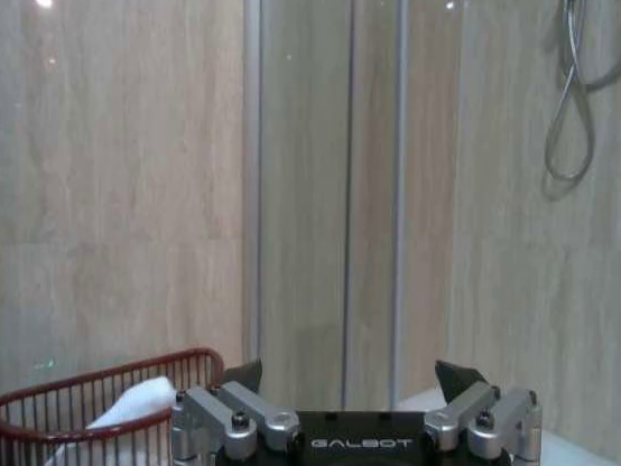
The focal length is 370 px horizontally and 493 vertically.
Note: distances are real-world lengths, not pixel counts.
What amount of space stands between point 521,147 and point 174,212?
3.528 feet

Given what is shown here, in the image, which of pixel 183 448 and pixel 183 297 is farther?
pixel 183 297

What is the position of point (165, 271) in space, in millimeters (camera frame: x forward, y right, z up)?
(846, -327, -67)

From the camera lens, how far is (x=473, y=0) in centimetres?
132.8

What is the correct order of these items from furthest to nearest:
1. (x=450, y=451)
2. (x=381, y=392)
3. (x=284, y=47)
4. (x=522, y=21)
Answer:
(x=522, y=21) > (x=284, y=47) > (x=381, y=392) > (x=450, y=451)

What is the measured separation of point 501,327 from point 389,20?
3.194 ft

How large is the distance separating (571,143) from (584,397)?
0.57 metres

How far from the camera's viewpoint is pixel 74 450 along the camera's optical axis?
1.872ft

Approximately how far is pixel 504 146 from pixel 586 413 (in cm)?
67.4

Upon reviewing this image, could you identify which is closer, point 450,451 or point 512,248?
point 450,451

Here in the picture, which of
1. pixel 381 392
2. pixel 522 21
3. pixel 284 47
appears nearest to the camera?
pixel 381 392

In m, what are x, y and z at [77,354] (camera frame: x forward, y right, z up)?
(0.764, -0.474, -0.187)

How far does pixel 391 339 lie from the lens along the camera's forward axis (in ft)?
1.92

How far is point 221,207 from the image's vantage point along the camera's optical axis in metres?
0.91

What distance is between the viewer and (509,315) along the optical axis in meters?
1.20

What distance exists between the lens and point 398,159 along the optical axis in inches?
23.12

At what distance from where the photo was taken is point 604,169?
0.99 m

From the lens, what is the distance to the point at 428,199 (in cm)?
130.4

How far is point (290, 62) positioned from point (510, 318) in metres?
0.96

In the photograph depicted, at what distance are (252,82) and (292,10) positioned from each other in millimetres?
171

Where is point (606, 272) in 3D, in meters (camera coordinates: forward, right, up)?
(0.975, 0.840, -0.084)

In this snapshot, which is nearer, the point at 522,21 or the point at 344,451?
the point at 344,451

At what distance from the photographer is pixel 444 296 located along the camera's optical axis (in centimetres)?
137.1
